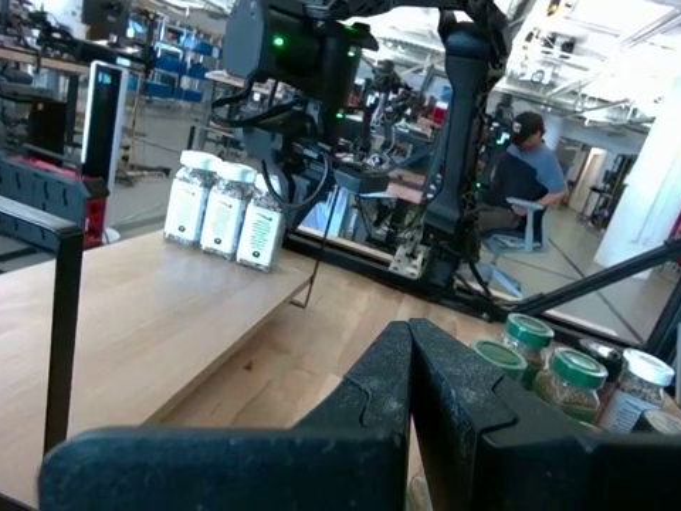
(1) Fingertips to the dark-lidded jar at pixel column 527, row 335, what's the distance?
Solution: ~34.3 centimeters
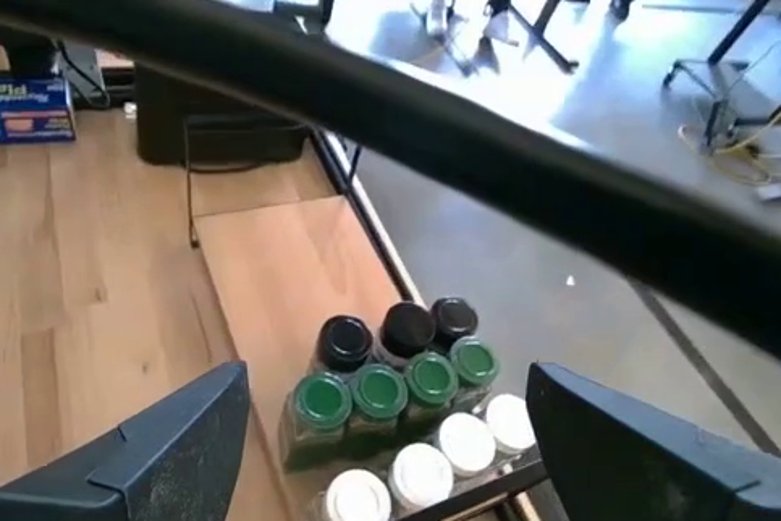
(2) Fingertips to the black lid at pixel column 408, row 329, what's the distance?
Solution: ~32.8 centimeters
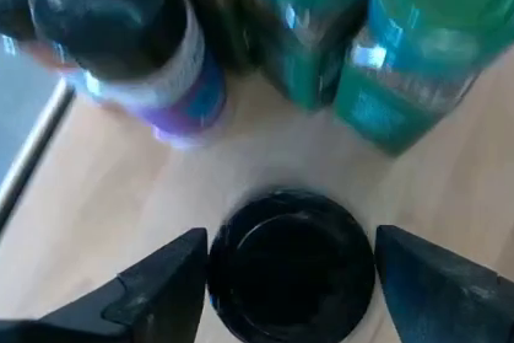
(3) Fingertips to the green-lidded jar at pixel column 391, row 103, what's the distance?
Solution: ~6.8 centimeters
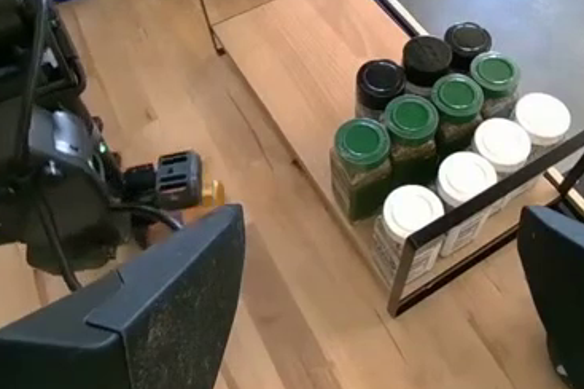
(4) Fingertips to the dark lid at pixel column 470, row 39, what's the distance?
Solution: ~39.6 centimeters
